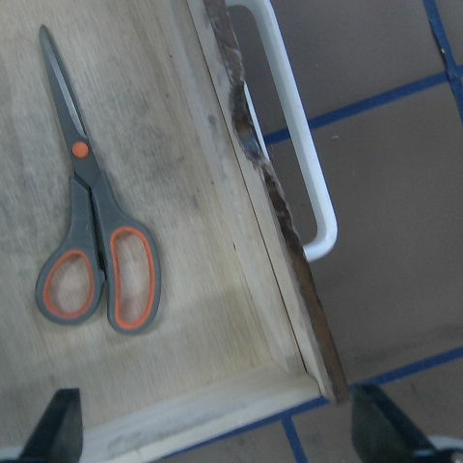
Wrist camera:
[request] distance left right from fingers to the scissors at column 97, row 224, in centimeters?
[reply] left: 6 cm
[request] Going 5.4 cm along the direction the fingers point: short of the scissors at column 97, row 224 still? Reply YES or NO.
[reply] YES
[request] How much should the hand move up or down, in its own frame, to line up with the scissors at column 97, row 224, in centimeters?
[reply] up: 5 cm
